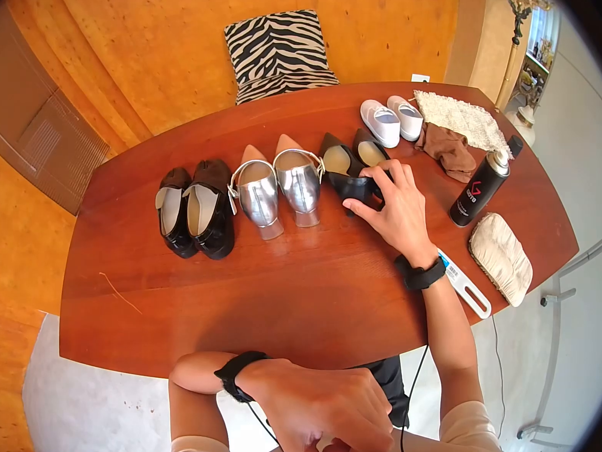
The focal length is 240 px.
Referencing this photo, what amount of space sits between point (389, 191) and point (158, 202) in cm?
43.4

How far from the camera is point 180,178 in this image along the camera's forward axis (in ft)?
1.679

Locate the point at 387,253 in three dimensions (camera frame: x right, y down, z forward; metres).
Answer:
(0.157, 0.049, 0.406)

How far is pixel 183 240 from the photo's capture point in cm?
42.7

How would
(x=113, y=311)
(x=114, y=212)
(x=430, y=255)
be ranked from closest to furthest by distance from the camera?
(x=430, y=255), (x=113, y=311), (x=114, y=212)

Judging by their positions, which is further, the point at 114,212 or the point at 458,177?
the point at 114,212

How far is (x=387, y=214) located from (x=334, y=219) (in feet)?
0.463

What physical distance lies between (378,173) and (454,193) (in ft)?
0.875

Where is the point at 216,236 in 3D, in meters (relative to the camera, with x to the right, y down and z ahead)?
(-0.154, 0.019, 0.413)

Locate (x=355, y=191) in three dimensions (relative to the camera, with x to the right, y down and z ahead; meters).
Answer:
(0.086, -0.054, 0.361)

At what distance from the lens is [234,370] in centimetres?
19.1

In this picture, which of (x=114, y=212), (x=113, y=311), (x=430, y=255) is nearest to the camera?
(x=430, y=255)

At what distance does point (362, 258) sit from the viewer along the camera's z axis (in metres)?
0.408

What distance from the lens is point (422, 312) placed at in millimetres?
327

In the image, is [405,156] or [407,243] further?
[405,156]

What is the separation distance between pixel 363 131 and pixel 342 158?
108mm

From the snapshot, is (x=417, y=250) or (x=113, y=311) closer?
(x=417, y=250)

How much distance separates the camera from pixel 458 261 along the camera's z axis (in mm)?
381

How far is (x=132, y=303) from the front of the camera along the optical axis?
0.405m

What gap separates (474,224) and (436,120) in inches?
13.01

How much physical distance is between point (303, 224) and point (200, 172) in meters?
0.269

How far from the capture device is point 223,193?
447mm

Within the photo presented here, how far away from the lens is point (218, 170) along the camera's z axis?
1.645 ft
